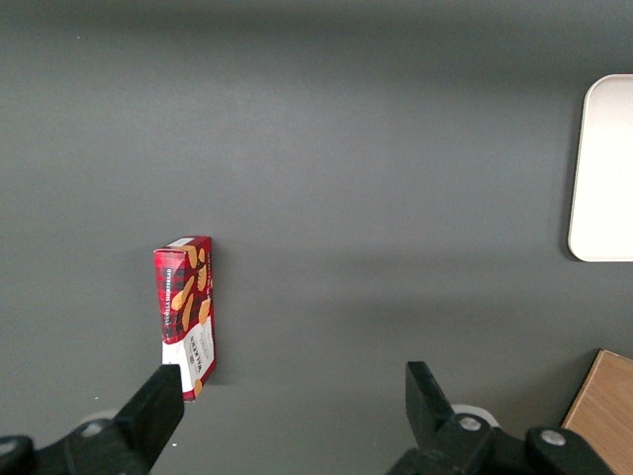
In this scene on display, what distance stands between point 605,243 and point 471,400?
309 millimetres

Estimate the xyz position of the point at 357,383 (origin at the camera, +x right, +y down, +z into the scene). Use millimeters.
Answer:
(58, 212, 577)

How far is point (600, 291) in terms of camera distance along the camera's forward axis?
0.563 m

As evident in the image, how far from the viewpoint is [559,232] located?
547mm

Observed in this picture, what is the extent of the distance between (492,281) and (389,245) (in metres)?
0.161

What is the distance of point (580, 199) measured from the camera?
53.7 cm

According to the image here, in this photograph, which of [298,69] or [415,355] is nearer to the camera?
[298,69]

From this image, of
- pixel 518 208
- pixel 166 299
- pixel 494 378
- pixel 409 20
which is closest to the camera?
pixel 166 299

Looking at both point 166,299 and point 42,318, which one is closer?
point 166,299

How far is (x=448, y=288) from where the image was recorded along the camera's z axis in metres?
0.556

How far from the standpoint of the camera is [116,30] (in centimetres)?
49.6

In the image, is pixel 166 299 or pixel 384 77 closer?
pixel 166 299

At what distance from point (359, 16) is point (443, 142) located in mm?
198

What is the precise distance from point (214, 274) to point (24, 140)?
310 millimetres

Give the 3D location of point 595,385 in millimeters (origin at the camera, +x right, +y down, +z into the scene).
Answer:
(400, 206, 552)

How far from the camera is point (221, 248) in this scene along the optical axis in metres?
0.542

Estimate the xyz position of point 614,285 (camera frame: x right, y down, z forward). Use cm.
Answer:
(43.6, 6.3, 56.3)

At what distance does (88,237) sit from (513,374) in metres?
0.653

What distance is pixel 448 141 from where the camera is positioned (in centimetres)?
52.3

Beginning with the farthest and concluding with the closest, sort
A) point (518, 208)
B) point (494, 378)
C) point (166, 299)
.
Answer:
point (494, 378) → point (518, 208) → point (166, 299)

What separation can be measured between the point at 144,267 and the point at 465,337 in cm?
47.7

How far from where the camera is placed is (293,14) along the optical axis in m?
0.496

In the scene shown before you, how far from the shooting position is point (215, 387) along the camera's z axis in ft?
1.885
